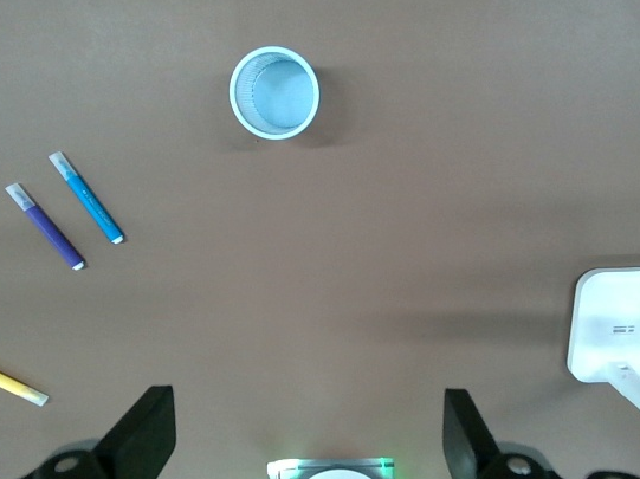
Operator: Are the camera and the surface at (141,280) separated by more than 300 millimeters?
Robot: yes
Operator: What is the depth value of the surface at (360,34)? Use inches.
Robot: Around 20.7 inches.
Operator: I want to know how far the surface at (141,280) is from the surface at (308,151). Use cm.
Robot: 28.9 centimeters or so.
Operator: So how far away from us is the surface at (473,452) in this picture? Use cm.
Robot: Around 11.3 centimeters.
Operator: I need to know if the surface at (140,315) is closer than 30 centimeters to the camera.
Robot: no
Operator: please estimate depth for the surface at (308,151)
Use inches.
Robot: 22.5 inches from the camera.
